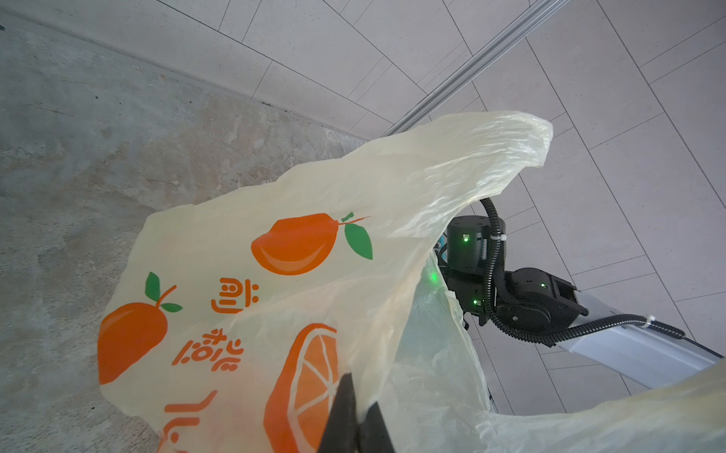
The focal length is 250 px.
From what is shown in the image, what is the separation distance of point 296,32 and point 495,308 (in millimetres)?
512

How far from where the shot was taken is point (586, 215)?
585 mm

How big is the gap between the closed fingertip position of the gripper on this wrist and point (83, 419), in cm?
25.8

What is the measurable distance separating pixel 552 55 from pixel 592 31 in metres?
0.07

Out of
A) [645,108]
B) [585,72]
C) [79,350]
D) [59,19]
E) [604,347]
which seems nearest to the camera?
[79,350]

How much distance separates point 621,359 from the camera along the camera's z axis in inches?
10.74

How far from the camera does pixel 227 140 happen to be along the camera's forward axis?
0.41 m

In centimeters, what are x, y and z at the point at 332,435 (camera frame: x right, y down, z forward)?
(-0.5, 5.0, 6.8)

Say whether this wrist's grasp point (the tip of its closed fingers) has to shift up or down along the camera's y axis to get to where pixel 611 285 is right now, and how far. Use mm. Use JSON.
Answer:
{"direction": "down", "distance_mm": 45}

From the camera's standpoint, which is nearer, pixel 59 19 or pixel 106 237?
pixel 106 237

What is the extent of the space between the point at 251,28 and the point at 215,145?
186mm

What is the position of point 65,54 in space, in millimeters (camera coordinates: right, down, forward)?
(-333, -203, 294)

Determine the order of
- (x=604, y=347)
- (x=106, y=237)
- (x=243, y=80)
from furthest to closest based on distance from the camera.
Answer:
(x=243, y=80) → (x=604, y=347) → (x=106, y=237)

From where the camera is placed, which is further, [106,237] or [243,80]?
[243,80]

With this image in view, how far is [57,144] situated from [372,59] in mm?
522

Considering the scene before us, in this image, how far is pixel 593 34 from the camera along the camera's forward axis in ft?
1.82

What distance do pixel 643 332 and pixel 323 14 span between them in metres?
0.59

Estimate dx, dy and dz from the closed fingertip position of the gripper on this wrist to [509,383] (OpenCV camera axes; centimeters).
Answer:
(44.2, 32.7, 61.2)

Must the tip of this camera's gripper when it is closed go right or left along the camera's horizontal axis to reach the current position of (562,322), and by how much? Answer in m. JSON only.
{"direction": "right", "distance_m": 0.240}

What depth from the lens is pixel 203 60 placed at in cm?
41.1

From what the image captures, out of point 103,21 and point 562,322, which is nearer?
point 562,322

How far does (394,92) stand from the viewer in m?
0.66

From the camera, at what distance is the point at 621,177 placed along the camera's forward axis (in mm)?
548

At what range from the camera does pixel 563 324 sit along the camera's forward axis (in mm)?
285

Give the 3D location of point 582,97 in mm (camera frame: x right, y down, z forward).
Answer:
(523, -303, 573)

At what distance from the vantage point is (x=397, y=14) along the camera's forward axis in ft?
1.56

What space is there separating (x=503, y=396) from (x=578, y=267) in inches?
15.35
